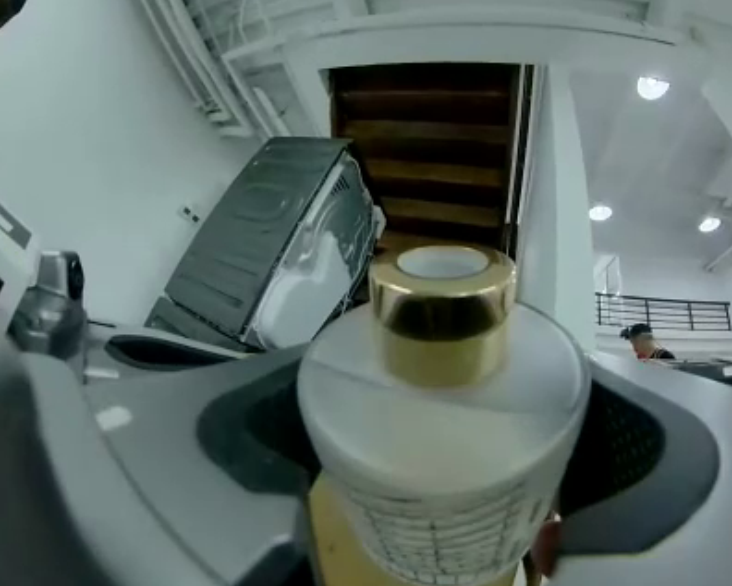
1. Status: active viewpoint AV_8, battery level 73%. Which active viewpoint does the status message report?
The status message reports that the active viewpoint is AV_8.
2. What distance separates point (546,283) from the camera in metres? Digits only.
0.66
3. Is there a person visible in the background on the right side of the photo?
Yes, a person is visible there.
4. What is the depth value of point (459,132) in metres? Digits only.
1.38
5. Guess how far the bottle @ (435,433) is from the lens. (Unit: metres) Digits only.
0.07
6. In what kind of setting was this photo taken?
The photo was taken indoors, in a space with white walls, ceiling lights and a black railing in the background.
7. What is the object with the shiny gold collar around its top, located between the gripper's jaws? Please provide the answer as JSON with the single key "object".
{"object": "bottle"}
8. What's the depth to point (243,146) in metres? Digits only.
2.56
